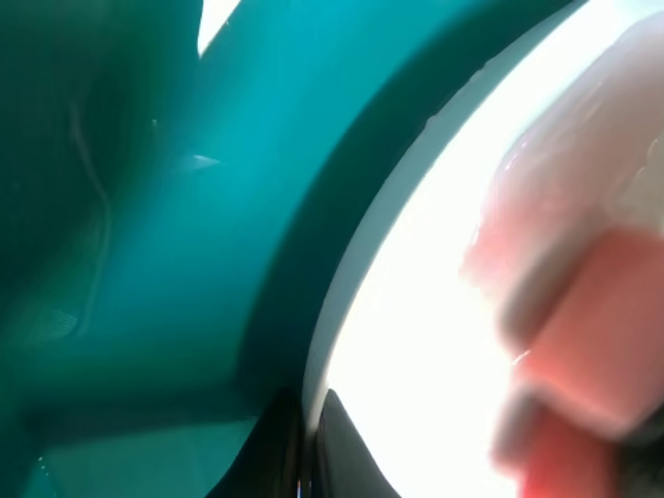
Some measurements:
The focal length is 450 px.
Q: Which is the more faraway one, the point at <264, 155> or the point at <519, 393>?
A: point at <519, 393>
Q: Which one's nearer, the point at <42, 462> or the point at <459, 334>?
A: point at <42, 462>
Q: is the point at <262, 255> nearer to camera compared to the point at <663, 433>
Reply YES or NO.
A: YES.
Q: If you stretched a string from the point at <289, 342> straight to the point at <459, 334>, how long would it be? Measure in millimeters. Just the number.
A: 41
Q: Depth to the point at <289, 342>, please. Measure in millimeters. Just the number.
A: 92
